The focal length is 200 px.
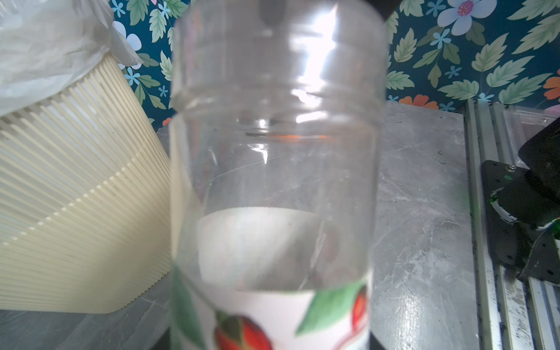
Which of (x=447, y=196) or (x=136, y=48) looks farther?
(x=136, y=48)

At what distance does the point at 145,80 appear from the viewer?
514mm

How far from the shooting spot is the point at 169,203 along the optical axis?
0.248 m

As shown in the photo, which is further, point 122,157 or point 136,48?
point 136,48

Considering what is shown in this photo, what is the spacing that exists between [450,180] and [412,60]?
31.3cm

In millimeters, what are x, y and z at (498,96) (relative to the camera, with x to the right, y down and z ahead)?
(556, -182, 476)

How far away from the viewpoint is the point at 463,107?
0.510 meters

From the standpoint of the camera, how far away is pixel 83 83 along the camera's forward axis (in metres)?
0.135

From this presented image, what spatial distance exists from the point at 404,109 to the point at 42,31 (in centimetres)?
64.9

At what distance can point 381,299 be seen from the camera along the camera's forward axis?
271 millimetres

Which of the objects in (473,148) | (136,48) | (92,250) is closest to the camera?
(92,250)

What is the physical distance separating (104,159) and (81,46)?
79 mm

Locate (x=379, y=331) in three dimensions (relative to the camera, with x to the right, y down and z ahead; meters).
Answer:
(0.140, 0.187, 0.251)

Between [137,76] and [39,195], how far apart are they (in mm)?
460

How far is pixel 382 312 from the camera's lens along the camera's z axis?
10.33 inches

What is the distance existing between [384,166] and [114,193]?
45.0cm

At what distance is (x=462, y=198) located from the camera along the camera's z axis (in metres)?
0.353

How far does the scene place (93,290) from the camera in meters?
0.237

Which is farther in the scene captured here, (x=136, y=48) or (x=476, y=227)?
(x=136, y=48)

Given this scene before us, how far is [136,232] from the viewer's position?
0.229 meters

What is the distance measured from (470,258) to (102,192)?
480 millimetres

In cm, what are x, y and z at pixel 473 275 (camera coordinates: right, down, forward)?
(29.2, 13.4, 28.0)

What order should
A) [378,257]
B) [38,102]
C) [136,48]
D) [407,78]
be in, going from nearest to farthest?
[38,102] < [378,257] < [136,48] < [407,78]
